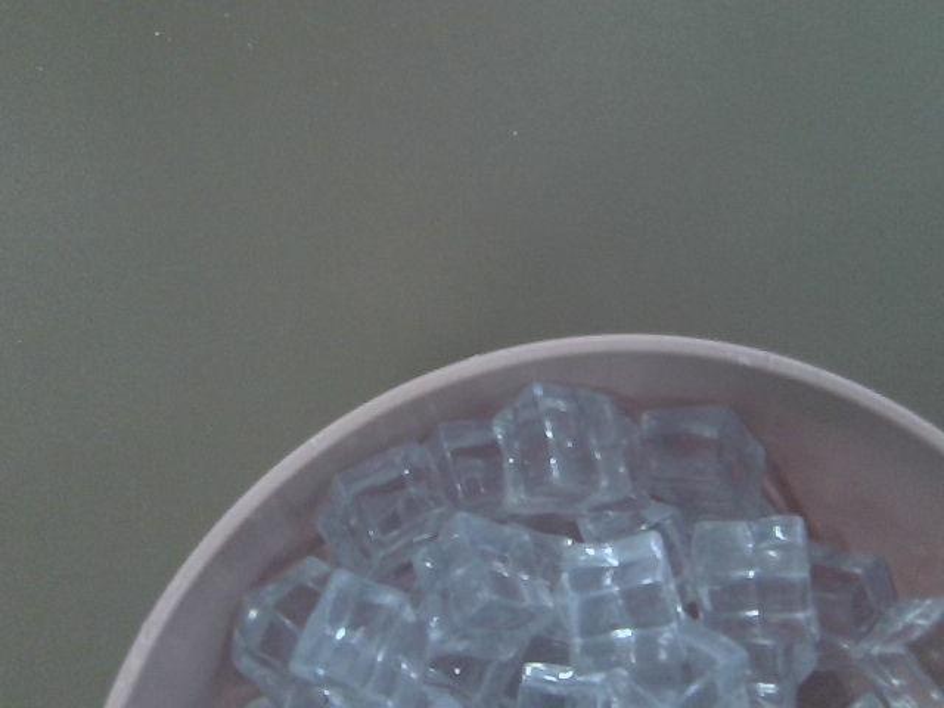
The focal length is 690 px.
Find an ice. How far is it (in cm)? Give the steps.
Location: (702, 460)
Endpoints: (640, 464), (764, 461)
Size in the image = √((764 − 640)² + (464 − 461)²) = 124 px
Actual size ≈ 2.9 cm
Distance from the camera = focal length × actual size ÷ size in the image = 690 × 2.9 ÷ 124 = 16.1 cm
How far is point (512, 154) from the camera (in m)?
0.24
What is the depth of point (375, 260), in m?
0.23
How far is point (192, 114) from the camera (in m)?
0.24
